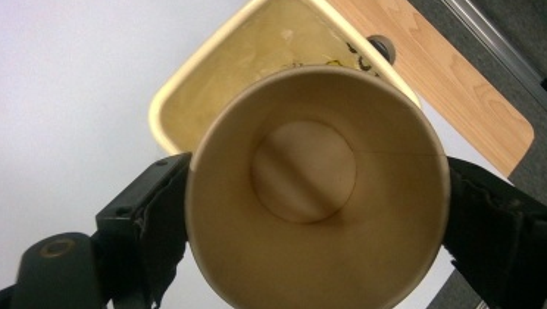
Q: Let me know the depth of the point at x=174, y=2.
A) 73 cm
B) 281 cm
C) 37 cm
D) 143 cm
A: C
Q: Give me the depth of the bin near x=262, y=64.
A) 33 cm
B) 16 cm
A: A
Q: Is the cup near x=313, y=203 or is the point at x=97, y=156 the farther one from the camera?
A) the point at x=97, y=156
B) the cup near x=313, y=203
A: A
